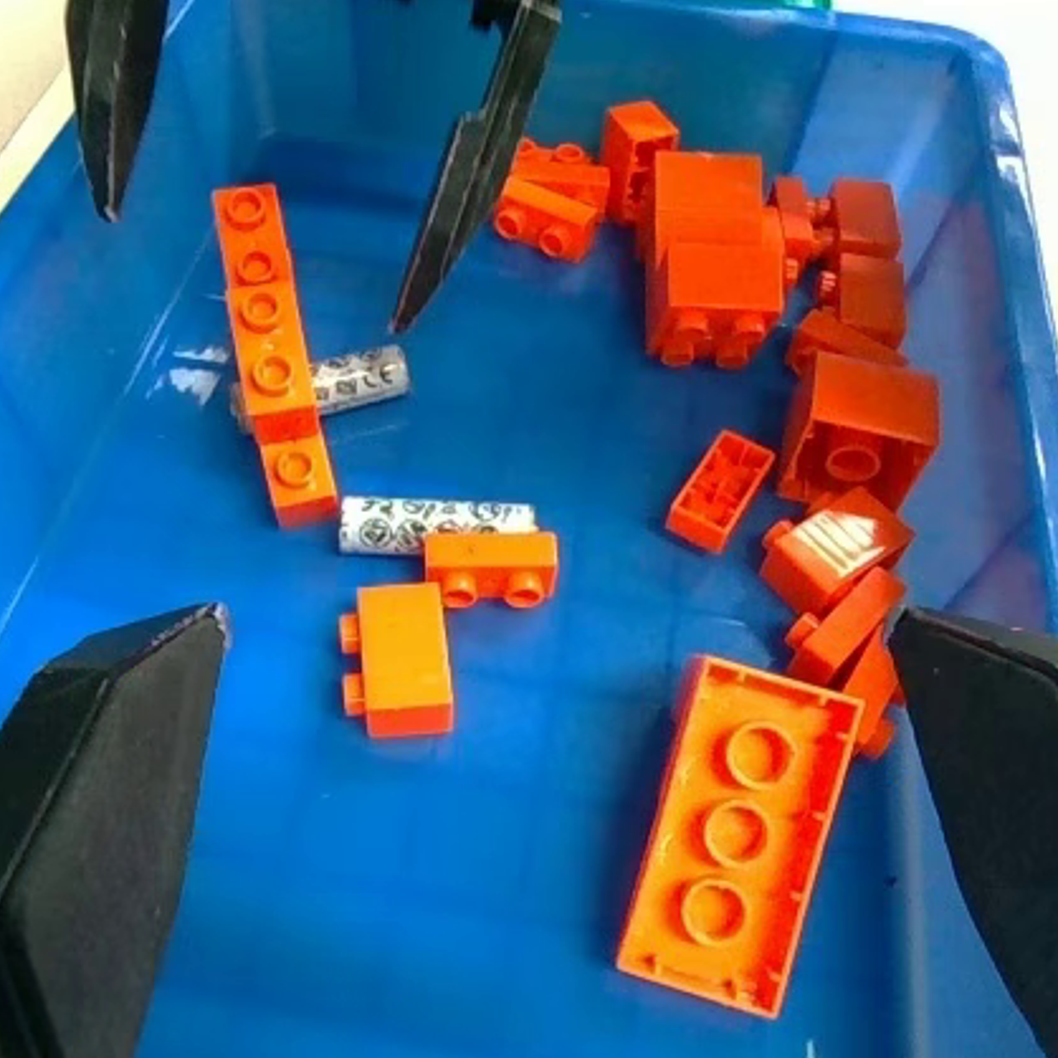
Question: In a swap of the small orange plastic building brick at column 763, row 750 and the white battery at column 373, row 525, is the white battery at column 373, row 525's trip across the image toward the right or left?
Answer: right

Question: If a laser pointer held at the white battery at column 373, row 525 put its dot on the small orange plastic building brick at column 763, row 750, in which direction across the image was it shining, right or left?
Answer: right

